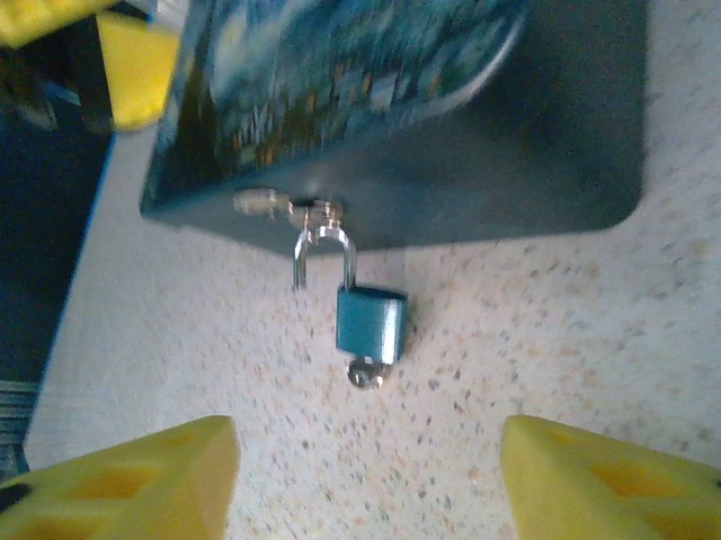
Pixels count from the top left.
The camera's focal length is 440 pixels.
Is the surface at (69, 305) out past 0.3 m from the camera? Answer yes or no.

Yes.

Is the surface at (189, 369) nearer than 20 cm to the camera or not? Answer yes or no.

No.

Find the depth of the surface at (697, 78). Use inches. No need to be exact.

4 in.

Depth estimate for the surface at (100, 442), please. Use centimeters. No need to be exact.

37 cm.

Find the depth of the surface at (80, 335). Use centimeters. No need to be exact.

51 cm.

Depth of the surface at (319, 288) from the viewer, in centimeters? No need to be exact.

21 cm.

